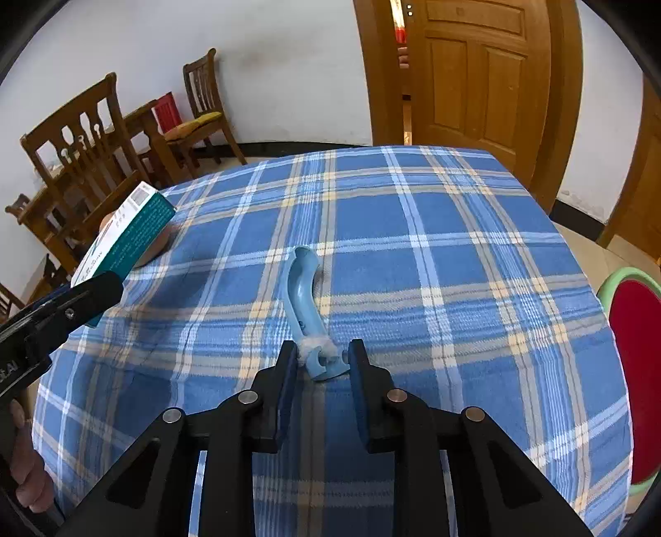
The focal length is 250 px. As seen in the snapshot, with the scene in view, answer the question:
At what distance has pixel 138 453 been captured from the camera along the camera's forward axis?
1.75 inches

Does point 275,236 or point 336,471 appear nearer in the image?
point 336,471

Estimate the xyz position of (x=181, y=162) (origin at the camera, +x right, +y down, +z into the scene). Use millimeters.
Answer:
(-890, -745, 1274)

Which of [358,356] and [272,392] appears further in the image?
[358,356]

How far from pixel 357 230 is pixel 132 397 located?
202mm

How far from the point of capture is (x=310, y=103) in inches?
45.19

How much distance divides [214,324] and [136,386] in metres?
0.076

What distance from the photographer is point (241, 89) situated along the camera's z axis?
1.217 metres

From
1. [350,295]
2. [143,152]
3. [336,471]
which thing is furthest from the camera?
[143,152]

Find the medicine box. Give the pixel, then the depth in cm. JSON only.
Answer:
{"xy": [128, 231], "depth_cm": 10.4}

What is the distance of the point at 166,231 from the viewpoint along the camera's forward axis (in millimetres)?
209

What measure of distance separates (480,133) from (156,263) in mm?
1505

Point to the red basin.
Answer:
[632,372]

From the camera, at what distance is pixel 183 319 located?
0.158 metres

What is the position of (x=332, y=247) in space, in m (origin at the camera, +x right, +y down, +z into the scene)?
(0.005, -0.025, 0.177)

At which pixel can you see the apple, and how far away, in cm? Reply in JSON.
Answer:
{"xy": [159, 248], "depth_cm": 20.6}

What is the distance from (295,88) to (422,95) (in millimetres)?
716

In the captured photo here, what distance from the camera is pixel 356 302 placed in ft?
0.479

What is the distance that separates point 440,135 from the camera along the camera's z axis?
119.3 cm

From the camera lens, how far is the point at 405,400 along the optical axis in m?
0.073
